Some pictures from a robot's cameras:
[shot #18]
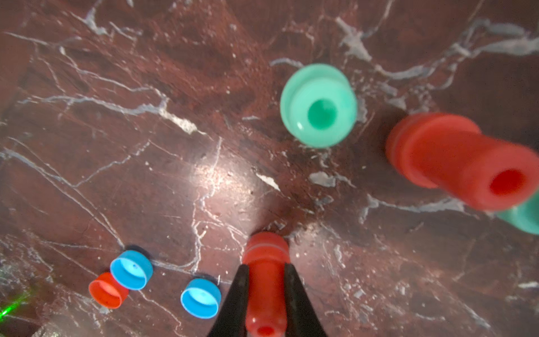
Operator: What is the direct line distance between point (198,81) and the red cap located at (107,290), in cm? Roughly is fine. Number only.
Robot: 17
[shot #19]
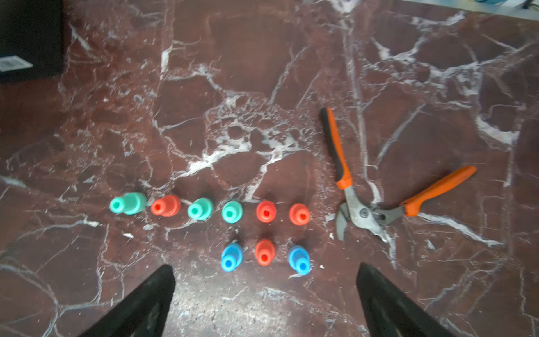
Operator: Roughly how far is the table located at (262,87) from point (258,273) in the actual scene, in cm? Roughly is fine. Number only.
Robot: 25
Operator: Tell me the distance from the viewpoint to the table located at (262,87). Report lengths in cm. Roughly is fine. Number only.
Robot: 29
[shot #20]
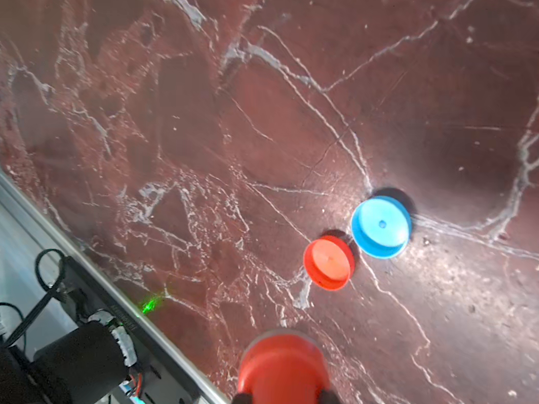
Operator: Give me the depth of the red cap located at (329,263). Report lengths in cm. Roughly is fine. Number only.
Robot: 18
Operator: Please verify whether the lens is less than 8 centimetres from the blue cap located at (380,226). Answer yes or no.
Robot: no
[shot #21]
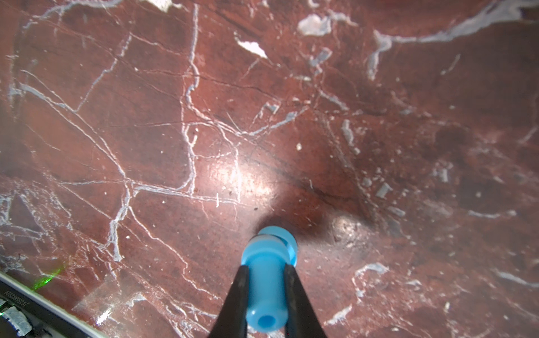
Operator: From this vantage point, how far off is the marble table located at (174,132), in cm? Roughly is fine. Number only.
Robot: 11
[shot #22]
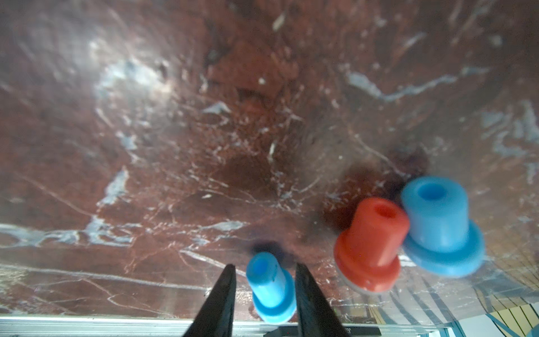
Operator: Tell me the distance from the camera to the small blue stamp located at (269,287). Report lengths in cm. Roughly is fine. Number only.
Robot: 9
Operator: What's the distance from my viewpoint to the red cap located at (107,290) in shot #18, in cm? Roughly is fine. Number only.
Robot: 15
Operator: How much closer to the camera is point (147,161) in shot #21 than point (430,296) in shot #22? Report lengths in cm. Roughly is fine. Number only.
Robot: 9
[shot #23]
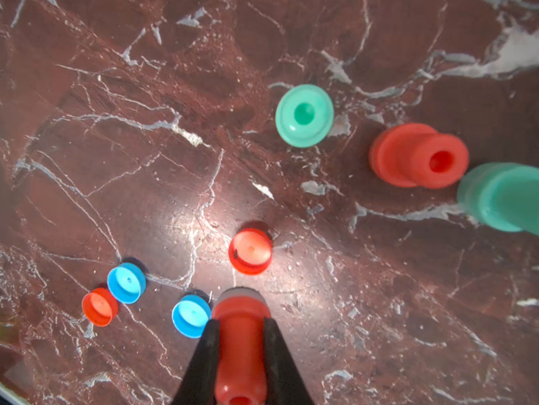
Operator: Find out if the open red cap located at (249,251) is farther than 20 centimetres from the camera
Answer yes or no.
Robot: no
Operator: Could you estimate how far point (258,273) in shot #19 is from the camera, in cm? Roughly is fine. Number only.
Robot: 25
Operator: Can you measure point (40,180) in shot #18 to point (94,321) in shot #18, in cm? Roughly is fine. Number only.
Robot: 13
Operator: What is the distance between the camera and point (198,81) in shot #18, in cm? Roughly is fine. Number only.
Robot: 9
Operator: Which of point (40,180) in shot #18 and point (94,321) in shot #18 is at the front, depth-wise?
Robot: point (40,180) in shot #18
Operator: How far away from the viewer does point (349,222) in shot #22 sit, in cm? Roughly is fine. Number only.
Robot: 9
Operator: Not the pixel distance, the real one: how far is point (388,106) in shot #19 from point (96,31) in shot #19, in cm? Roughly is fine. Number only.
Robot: 47
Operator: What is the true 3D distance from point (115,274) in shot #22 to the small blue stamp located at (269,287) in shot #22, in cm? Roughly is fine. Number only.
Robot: 9
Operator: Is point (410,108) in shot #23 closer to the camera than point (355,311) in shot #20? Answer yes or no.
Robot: yes
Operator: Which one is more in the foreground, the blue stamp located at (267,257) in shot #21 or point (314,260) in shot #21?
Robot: blue stamp located at (267,257) in shot #21
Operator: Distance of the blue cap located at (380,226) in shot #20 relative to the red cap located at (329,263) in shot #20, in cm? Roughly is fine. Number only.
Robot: 4
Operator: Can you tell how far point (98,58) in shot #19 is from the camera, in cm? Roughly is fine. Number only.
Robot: 29
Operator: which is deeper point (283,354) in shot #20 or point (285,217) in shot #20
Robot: point (285,217) in shot #20
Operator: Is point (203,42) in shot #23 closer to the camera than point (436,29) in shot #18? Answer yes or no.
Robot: no
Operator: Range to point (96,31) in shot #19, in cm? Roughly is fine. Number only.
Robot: 30
